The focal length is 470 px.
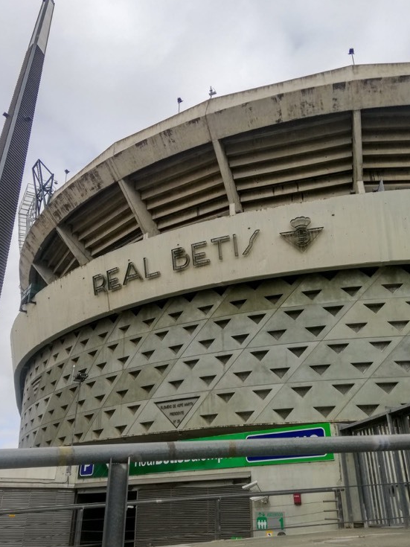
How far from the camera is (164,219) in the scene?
18.5 metres

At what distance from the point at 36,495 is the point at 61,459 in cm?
1437

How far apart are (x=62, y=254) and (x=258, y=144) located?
1104 cm

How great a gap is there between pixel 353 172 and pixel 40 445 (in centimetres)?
1517

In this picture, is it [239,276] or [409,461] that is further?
[239,276]

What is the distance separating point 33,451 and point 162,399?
13.3 metres

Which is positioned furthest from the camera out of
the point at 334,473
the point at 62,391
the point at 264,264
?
the point at 62,391

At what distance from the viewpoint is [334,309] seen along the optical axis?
14101 millimetres

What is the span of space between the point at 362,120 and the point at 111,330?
11.4m

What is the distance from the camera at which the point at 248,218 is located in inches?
576

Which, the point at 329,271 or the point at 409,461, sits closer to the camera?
the point at 409,461

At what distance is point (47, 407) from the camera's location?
18715 mm

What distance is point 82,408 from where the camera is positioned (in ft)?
55.3

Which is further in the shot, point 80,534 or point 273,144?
point 273,144

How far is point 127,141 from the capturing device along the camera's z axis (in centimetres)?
1727

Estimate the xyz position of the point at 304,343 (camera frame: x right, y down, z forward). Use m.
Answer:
(2.94, 2.05, 13.83)

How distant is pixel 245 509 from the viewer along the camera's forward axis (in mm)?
12746

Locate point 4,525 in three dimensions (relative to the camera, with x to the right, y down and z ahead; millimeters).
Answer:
(-5480, 6900, 13089)

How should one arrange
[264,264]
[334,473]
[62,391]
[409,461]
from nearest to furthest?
[409,461] < [334,473] < [264,264] < [62,391]

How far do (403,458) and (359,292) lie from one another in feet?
24.7

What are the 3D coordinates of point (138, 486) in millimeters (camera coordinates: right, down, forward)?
(-2008, 6378, 14264)

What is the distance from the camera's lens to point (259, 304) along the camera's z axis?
14777 millimetres

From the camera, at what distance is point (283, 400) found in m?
13.4
